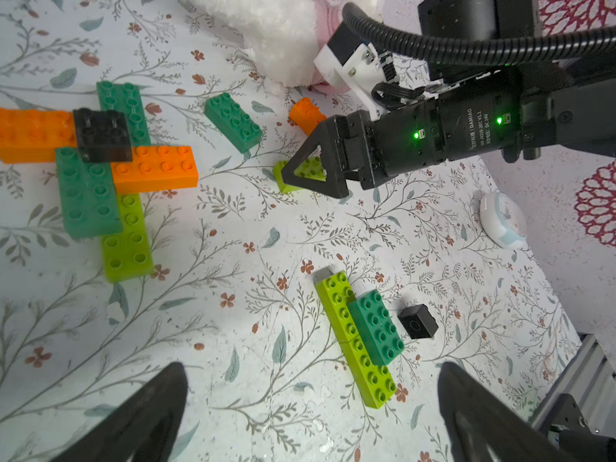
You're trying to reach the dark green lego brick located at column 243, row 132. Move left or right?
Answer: left
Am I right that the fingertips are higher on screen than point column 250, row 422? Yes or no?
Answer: Yes
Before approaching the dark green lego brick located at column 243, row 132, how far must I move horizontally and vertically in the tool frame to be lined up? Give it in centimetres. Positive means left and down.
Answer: (8.3, -4.6)
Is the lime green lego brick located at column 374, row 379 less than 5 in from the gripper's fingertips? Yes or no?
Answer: No
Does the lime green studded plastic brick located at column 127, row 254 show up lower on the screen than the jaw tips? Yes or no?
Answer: No
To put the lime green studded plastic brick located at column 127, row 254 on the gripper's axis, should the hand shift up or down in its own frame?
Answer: down
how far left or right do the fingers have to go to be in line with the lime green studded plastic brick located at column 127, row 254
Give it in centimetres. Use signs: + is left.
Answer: 15.1
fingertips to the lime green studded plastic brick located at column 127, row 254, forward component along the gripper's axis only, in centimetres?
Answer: 11.5
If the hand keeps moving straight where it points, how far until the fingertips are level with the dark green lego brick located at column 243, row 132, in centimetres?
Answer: 24.7
